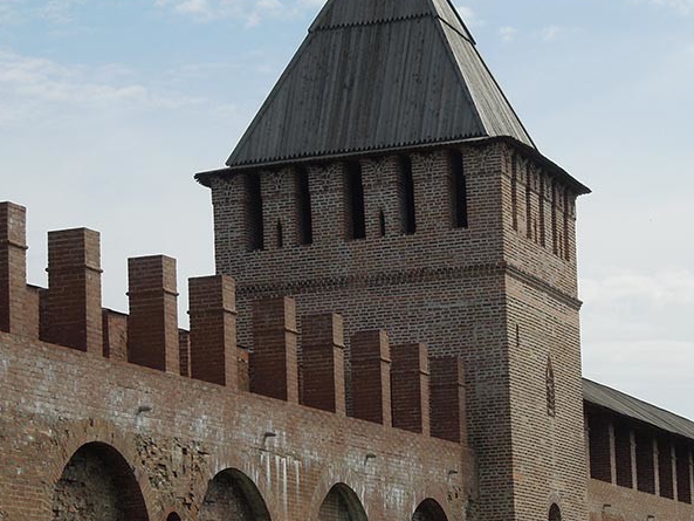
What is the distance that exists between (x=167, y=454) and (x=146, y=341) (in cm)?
141

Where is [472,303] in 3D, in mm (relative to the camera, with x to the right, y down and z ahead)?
(1861, 643, 31581)

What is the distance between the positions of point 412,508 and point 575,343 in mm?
6153

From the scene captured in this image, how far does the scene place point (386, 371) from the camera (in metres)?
29.7

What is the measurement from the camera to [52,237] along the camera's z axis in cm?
2293

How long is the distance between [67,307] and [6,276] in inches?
62.0

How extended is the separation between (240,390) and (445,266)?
667cm

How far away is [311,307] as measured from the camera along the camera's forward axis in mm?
32381

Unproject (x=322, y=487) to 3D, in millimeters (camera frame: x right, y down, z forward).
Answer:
(-313, 2885, 26956)

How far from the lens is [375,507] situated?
28417 mm

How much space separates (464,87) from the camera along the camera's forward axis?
106 ft

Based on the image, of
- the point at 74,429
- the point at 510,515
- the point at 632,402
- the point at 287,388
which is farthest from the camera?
the point at 632,402

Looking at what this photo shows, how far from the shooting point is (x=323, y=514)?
27.5 m

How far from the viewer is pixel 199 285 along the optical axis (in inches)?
1011

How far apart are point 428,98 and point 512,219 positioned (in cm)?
231

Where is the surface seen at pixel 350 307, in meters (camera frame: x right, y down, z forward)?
(0.05, 0.71, 32.28)

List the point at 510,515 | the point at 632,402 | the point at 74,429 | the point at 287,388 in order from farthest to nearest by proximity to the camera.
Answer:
the point at 632,402, the point at 510,515, the point at 287,388, the point at 74,429

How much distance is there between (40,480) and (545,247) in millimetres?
13880

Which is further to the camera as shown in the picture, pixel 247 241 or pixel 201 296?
pixel 247 241

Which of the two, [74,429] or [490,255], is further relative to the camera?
[490,255]

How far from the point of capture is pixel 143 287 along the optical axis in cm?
2445

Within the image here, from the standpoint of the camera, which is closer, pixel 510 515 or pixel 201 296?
pixel 201 296

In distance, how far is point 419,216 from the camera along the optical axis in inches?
1260
